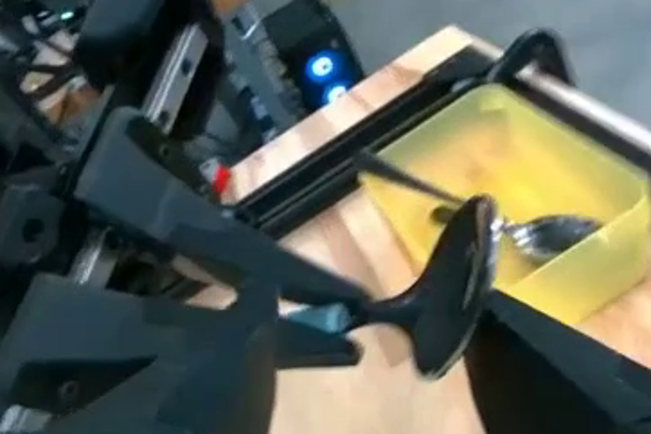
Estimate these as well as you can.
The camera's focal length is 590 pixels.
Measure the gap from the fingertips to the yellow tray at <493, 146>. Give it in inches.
15.6 inches
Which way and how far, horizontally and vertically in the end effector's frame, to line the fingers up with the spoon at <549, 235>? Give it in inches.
Right by 5.2 inches, then down by 3.5 inches
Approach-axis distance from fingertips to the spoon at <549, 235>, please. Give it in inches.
9.9 inches
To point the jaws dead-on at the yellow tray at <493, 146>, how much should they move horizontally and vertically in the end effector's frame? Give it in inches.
Right by 4.9 inches, then down by 2.4 inches
